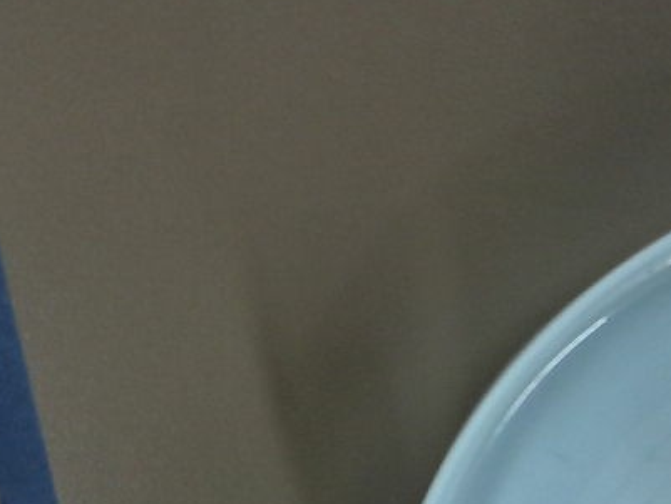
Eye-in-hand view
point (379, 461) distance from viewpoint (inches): 5.9
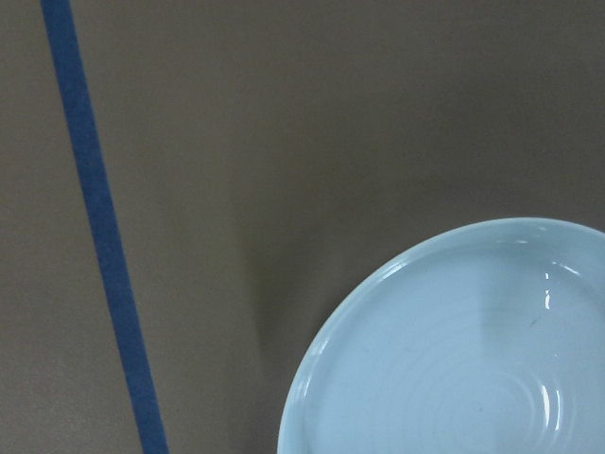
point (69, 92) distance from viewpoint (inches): 6.4
